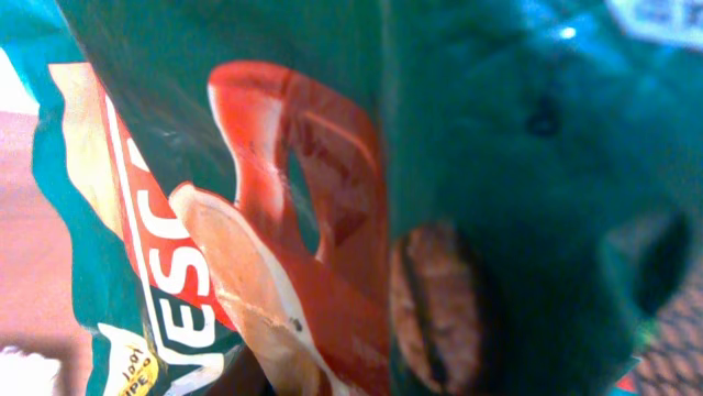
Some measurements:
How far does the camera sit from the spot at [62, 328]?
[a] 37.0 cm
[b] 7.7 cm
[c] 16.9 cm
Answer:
a
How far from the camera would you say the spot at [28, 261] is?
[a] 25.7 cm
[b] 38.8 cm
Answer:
b
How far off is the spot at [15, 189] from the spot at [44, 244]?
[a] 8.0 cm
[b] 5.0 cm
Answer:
a
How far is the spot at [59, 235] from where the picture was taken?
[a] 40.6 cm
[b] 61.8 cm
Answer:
a
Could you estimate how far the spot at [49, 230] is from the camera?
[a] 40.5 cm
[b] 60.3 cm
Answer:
a
